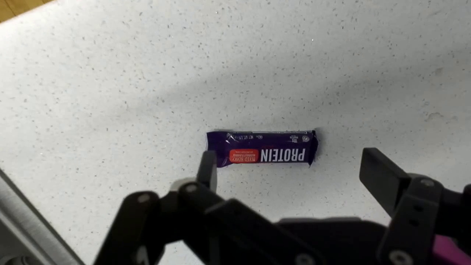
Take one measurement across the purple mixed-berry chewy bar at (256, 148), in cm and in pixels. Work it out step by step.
Actual span ≈ 13.5 cm
Endpoints: (208, 149), (317, 148)
Apparent span = √((317 - 208)² + (149 - 148)²) = 109 px
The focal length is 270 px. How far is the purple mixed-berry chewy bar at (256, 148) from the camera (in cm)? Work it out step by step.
Distance from the camera = focal length × actual span / apparent span = 270 × 13.5 / 109 = 33.4 cm
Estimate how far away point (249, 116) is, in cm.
32.8
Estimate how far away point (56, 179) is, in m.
0.33
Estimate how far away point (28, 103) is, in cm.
28.9
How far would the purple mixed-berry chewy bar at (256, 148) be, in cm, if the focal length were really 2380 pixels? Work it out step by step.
Distance from the camera = focal length × actual span / apparent span = 2380 × 13.5 / 109 = 294.8 cm
